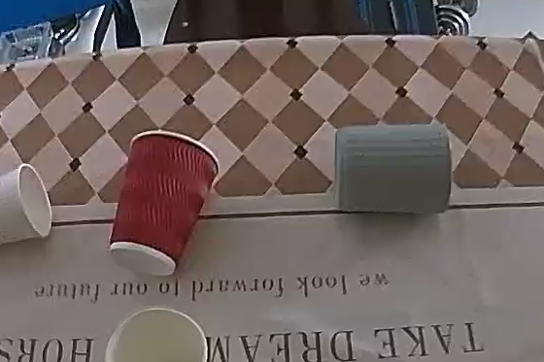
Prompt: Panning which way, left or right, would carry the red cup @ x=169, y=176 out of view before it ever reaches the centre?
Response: right

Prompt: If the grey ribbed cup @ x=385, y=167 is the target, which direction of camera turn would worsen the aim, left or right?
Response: left

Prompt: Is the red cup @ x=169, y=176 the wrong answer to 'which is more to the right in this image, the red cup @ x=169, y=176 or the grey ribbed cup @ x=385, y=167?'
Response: yes

